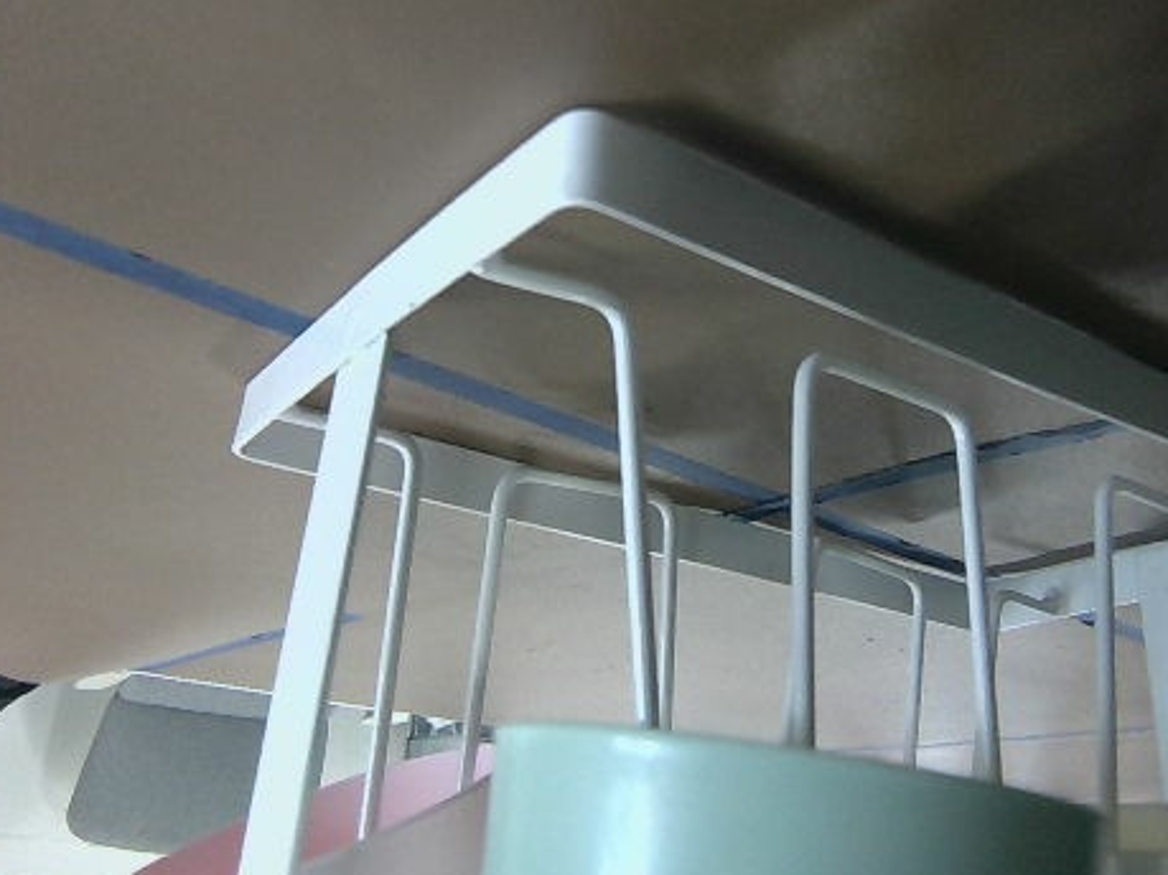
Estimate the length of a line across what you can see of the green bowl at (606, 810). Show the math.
Real size ≈ 6.6 cm
Edges: (492, 808), (1080, 808)
Size in pixels = 1080 - 492 = 588 px
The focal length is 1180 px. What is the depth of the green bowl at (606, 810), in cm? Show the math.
Distance from the camera = focal length × real size / size in pixels = 1180 × 6.6 / 588 = 13.2 cm
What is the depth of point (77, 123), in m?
0.16
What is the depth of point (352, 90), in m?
0.15
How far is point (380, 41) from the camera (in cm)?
14.5
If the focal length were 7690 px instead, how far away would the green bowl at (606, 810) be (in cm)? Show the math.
Distance from the camera = focal length × real size / size in pixels = 7690 × 6.6 / 588 = 86.3 cm
